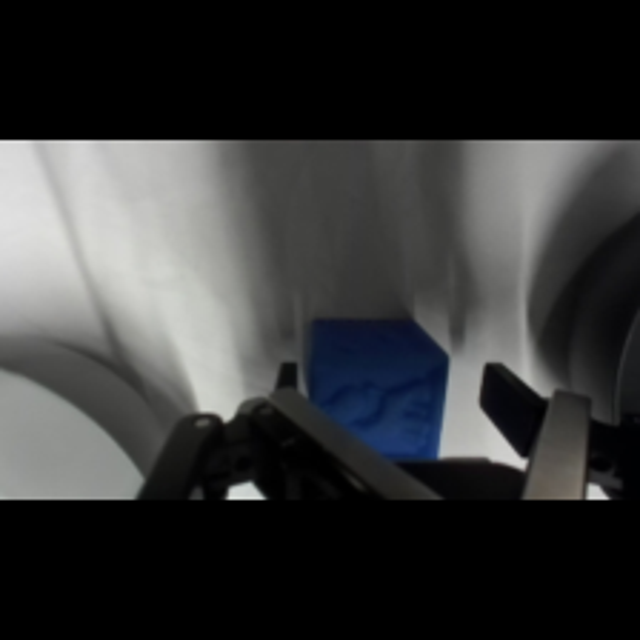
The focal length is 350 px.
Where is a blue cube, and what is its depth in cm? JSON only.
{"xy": [378, 384], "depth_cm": 14.1}
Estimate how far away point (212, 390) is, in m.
0.190
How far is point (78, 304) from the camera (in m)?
0.177
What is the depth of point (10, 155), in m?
0.159
